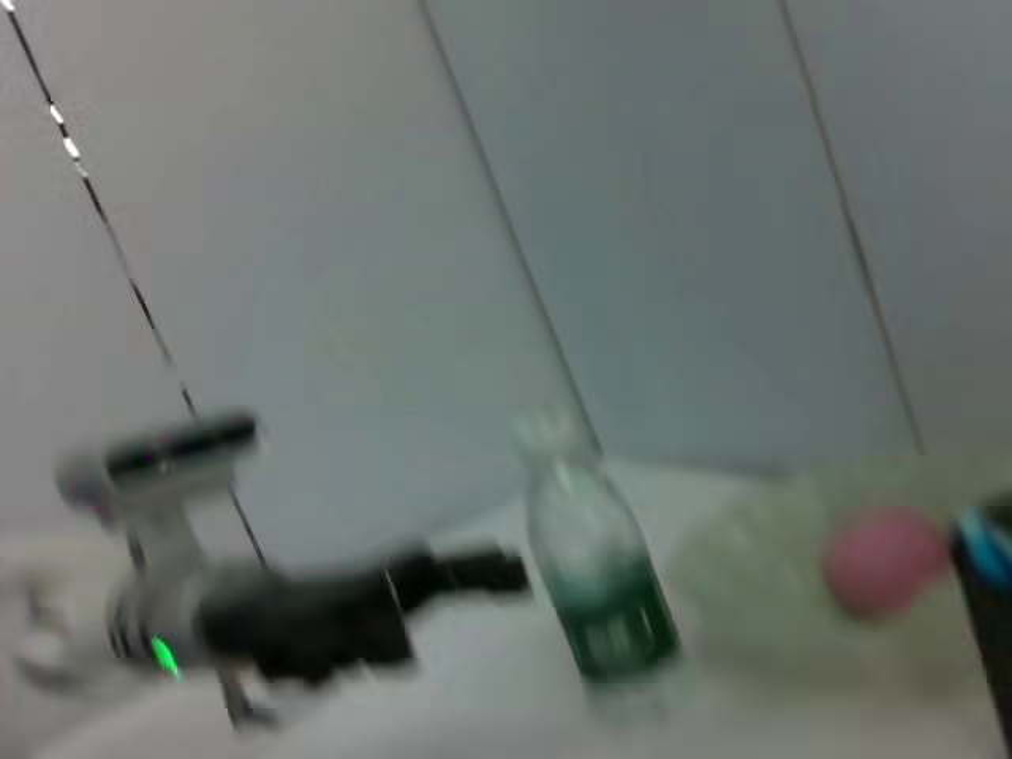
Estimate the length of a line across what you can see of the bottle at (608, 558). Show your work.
True span: about 5.8 cm
Edge pixels: (545, 581), (646, 545)
Apparent span = sqrt((646 - 545)^2 + (581 - 545)^2) = 107 px
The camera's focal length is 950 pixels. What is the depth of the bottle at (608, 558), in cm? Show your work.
Distance = focal length * true span / apparent span = 950 * 5.8 / 107 = 51.5 cm
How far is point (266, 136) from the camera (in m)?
0.90
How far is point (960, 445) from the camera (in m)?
0.63
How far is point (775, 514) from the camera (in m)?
0.62
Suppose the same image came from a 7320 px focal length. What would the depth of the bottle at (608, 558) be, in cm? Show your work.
Distance = focal length * true span / apparent span = 7320 * 5.8 / 107 = 396.8 cm
